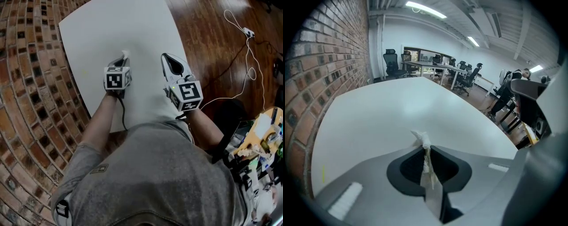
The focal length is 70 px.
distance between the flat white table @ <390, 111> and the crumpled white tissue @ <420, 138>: 0.1 meters
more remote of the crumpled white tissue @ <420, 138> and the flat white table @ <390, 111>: The flat white table
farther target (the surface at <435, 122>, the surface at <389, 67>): The surface at <389, 67>
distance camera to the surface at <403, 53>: 2.2 meters
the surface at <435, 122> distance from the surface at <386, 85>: 0.3 meters
